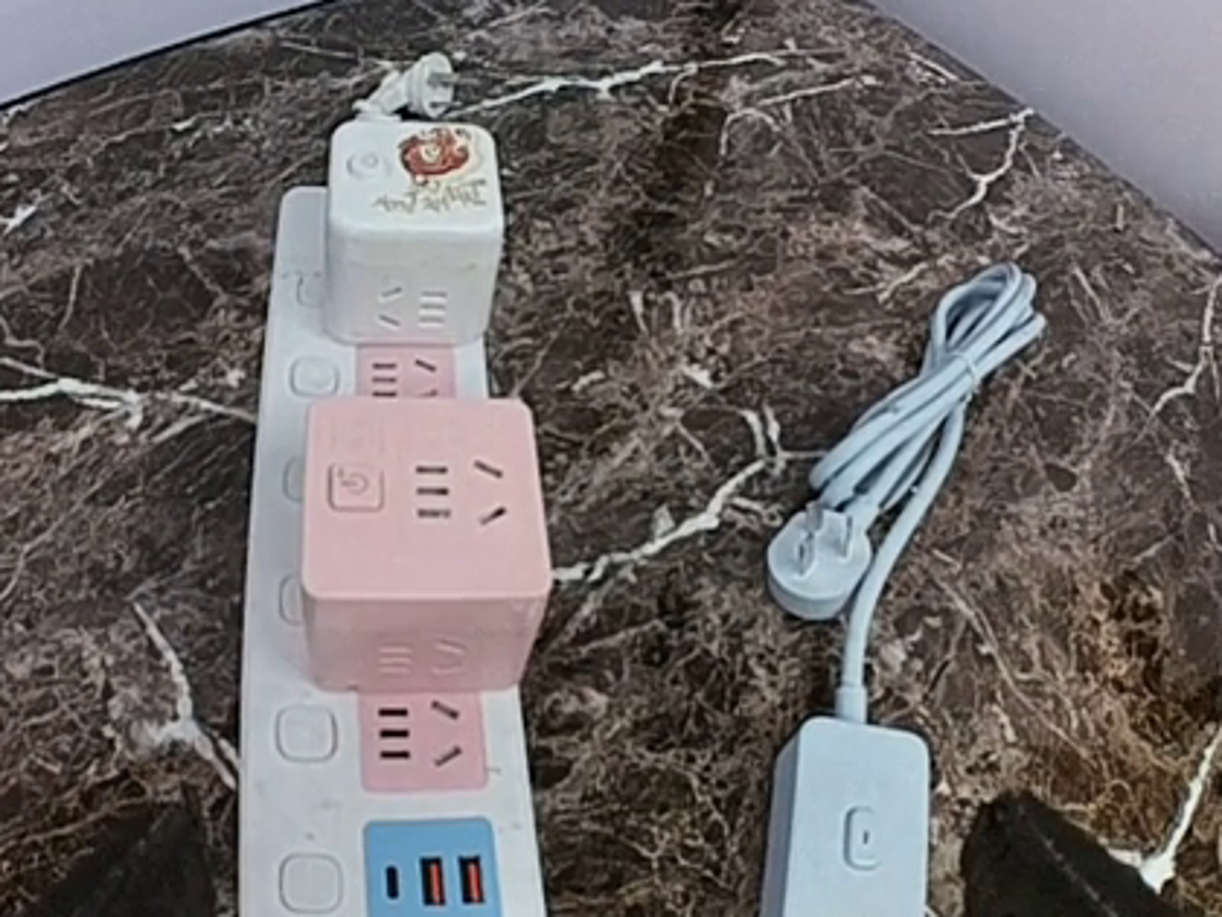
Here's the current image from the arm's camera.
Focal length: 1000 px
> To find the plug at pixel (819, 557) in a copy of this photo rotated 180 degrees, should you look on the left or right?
left
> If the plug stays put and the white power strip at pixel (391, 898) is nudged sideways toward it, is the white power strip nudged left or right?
right
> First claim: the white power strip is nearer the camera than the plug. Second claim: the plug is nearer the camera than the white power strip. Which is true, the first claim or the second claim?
the first claim
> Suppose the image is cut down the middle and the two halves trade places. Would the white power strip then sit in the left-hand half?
no
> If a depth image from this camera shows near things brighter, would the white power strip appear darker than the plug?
no
